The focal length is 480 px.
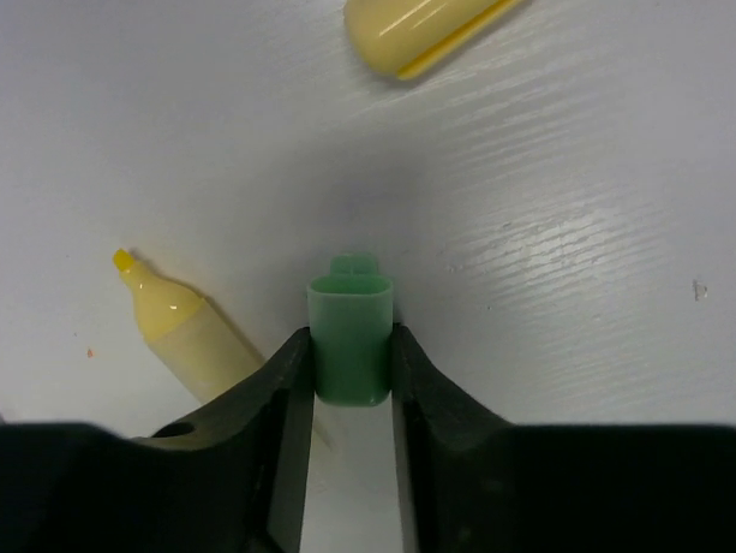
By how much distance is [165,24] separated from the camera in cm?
11.9

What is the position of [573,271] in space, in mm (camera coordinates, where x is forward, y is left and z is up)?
(140, -61, 2)

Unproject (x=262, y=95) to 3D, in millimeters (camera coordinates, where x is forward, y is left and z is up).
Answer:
(125, 28, 48)

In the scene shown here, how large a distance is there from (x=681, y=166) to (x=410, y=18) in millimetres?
84

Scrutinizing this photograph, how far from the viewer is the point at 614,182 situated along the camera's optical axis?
5.09 inches

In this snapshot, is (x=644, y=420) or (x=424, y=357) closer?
(x=424, y=357)

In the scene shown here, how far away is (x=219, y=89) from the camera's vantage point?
125 mm

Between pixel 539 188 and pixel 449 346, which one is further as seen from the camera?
pixel 449 346

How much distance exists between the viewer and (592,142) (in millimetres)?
125

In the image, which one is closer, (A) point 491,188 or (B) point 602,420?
(A) point 491,188

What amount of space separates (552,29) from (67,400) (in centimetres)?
19.4

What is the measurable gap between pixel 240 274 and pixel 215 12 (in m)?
0.071

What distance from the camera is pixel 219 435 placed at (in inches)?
2.75

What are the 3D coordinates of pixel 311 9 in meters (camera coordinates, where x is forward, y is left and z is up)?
(0.116, 0.014, 0.066)

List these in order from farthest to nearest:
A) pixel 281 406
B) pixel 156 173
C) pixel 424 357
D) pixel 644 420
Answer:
pixel 644 420 → pixel 156 173 → pixel 424 357 → pixel 281 406

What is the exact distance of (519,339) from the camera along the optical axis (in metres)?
0.150

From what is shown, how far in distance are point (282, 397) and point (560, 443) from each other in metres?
0.067

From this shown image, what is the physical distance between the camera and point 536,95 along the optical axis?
121mm

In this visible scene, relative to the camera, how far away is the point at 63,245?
145mm

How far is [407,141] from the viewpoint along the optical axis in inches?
5.03

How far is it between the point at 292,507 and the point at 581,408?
0.108 meters

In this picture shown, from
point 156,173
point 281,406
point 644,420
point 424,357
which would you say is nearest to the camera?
point 281,406

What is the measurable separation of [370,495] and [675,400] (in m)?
0.113
